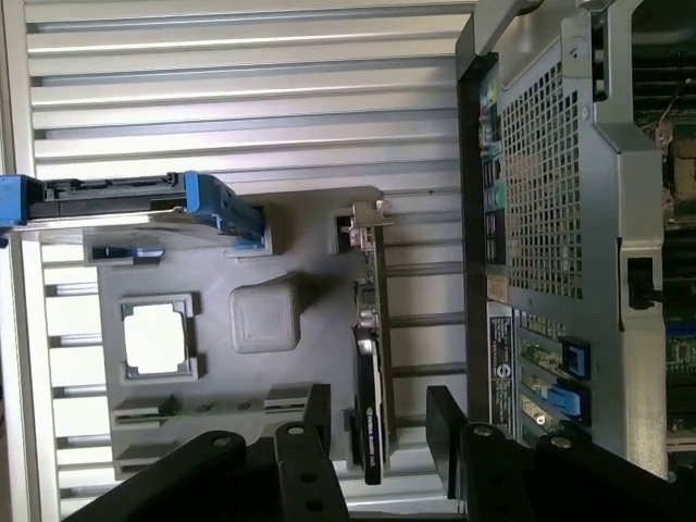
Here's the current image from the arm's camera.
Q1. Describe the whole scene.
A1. A grey fixture sits on a ribbed, silver-coloured metal surface and holds several computer parts, including a part with blue ends and an upright circuit card. An open computer case with a mesh panel stands on the right. Black gripper fingers reach in from the bottom edge.

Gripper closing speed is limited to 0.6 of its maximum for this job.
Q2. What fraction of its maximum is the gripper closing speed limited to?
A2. 0.6 of maximum

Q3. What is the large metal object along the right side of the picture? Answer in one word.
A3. Computer

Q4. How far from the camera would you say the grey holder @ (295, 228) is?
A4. 323 millimetres

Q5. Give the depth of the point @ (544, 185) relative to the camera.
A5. 218 millimetres

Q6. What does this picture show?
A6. A robot's black gripper is over a grey fixture holding computer parts, with an open computer case to the right.

